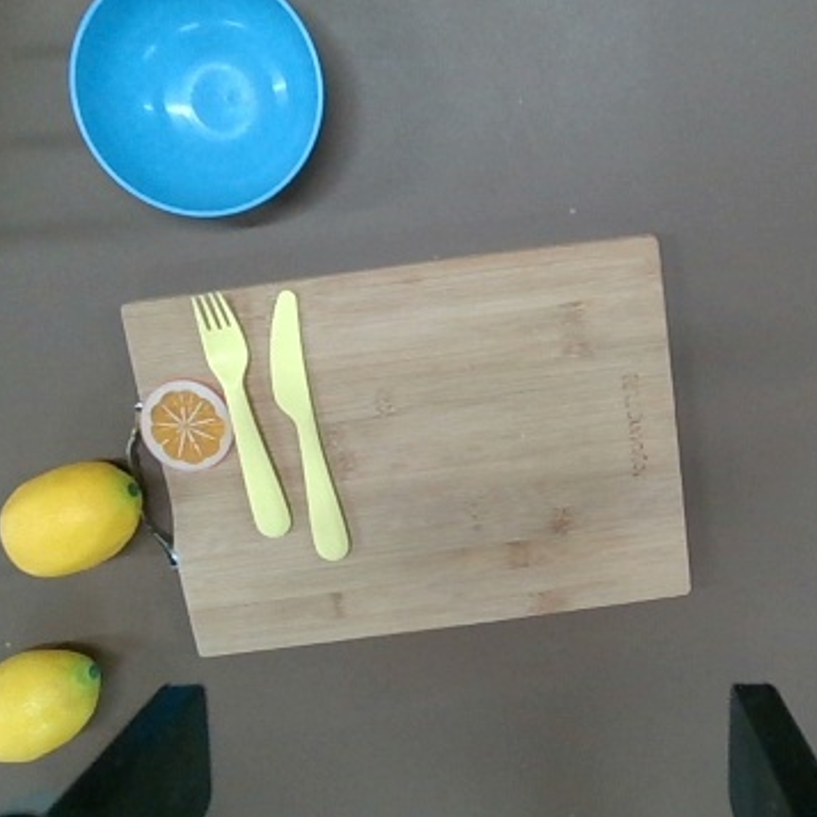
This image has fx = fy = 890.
### If you measured both the cutting board at x=490, y=392 and the orange at x=186, y=429, which would turn out narrower?
the orange

### Left or right: which way does the cutting board at x=490, y=392 travel to reach the orange at x=186, y=429 in this shot?
left

